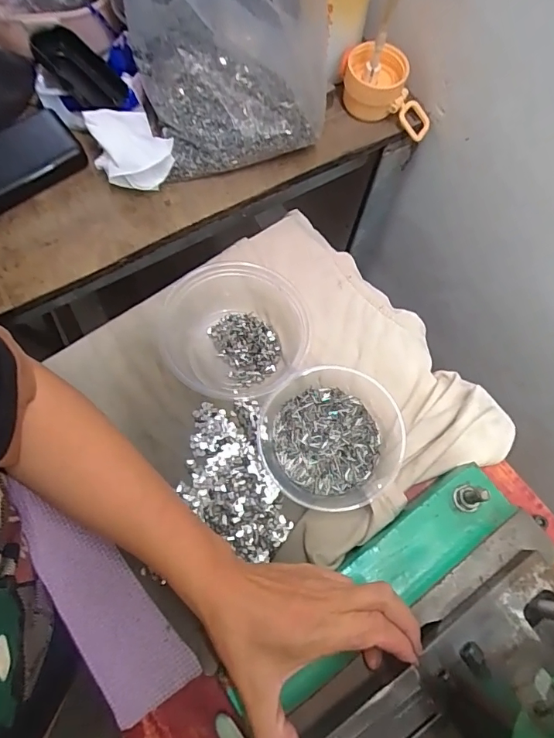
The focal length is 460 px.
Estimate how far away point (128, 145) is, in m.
0.458
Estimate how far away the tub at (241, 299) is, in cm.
44.2
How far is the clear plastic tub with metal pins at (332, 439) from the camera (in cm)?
41.4
